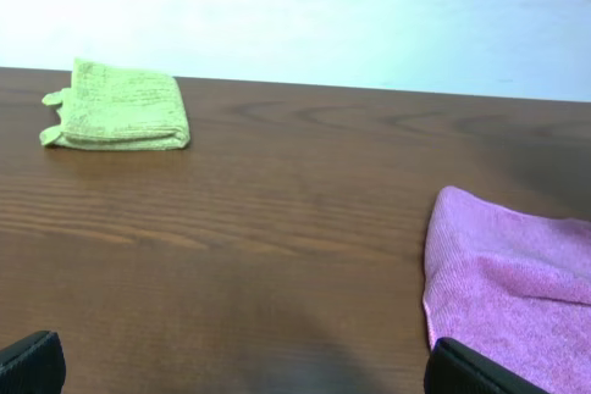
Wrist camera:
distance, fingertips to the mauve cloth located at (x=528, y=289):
30.6 centimetres
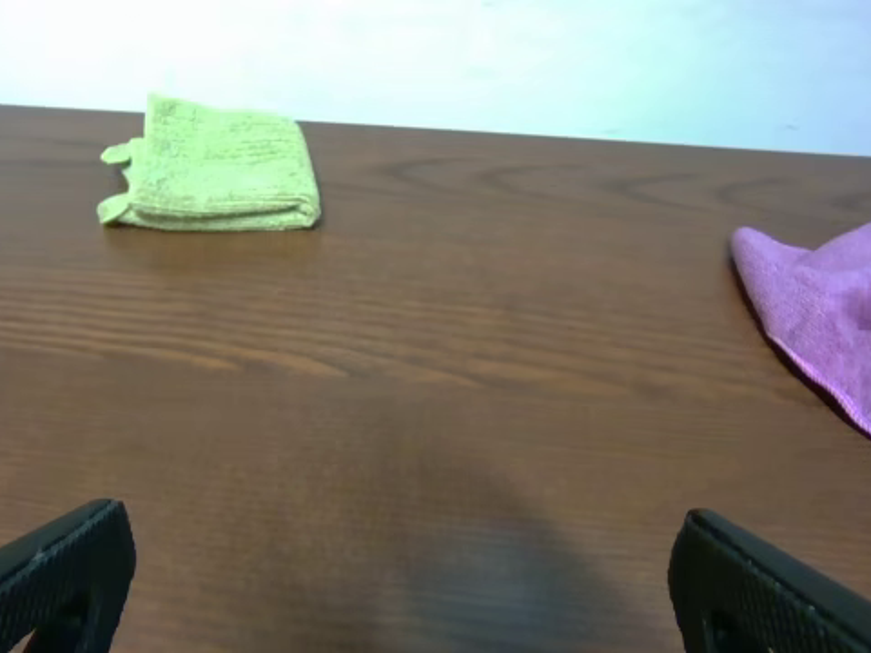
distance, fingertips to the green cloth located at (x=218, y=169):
39.3 centimetres
